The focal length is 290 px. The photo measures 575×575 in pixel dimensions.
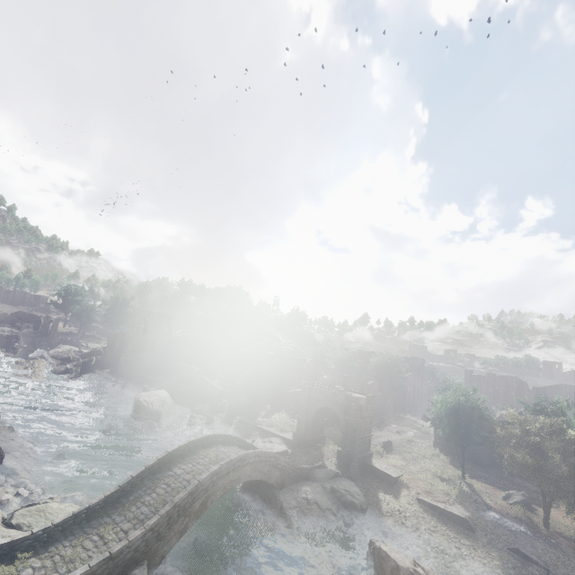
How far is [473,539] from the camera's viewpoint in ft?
65.2

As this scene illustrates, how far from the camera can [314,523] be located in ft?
63.6

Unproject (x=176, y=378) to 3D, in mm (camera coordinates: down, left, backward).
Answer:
(14898, 18127, -46969)

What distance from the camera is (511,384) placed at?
2356 inches

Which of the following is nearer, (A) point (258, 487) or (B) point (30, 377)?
(A) point (258, 487)

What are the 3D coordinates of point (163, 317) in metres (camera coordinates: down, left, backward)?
(5.32, 21.85, -50.84)

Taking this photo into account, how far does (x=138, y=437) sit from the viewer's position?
101 feet

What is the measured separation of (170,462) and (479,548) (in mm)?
21138

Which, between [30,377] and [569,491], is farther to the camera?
[30,377]

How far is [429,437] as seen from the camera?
4428 centimetres

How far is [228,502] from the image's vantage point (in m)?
20.7

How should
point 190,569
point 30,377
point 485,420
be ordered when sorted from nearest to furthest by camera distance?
point 190,569
point 485,420
point 30,377

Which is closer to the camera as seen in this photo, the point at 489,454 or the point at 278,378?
the point at 489,454

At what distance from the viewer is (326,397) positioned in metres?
30.6

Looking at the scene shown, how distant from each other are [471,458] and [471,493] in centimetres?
1199

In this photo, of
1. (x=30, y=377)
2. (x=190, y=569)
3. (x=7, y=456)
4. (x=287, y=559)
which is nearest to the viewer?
(x=190, y=569)

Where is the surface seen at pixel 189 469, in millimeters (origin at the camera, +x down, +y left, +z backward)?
(10728, 5801, -16953)

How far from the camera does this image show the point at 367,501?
2258cm

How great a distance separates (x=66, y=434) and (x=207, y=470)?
20.2 metres

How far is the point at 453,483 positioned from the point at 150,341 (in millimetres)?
45845

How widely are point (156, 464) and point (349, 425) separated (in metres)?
17.8

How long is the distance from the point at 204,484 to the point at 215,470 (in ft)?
2.67

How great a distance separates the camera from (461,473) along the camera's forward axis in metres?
28.9
